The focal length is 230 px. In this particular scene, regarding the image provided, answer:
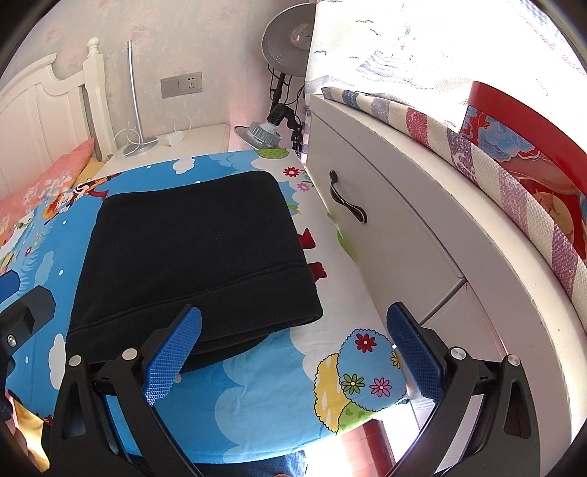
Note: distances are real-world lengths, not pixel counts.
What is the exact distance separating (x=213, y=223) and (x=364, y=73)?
341 millimetres

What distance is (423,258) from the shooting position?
0.18m

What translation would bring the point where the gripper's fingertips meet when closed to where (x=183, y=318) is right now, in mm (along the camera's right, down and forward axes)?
(-53, -2, -37)

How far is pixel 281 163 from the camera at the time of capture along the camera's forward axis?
501 mm

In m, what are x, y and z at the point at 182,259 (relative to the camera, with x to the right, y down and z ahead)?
(-0.117, 0.017, 0.214)

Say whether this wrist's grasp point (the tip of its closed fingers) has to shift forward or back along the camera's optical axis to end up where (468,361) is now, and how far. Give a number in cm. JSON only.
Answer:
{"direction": "back", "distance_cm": 7.4}

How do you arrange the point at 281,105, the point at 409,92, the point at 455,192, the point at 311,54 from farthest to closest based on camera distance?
the point at 281,105
the point at 311,54
the point at 409,92
the point at 455,192

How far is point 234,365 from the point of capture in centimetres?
20.7

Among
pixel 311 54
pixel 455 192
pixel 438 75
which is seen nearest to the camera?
pixel 455 192

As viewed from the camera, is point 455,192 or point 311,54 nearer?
point 455,192

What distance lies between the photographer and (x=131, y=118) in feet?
2.16

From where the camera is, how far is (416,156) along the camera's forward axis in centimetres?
17.7

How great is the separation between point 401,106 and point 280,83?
587 mm

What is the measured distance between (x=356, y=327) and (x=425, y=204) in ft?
0.52

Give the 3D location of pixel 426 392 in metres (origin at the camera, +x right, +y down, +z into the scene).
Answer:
(0.049, 0.056, 0.061)

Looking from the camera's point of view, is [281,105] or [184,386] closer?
[184,386]

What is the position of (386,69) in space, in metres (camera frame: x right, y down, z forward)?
(0.128, -0.243, 0.228)

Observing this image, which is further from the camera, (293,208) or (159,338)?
(293,208)

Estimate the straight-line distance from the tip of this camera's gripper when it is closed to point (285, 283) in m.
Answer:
0.07

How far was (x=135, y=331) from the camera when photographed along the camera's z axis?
15.7cm

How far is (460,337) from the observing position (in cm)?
13.4

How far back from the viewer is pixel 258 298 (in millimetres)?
187

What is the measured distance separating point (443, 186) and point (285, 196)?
0.30 metres

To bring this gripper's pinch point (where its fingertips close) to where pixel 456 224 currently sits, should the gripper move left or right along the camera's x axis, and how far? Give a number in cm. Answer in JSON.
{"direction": "right", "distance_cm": 11.6}

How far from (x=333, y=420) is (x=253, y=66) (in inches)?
40.06

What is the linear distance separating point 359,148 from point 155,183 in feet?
1.42

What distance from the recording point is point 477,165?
0.472 ft
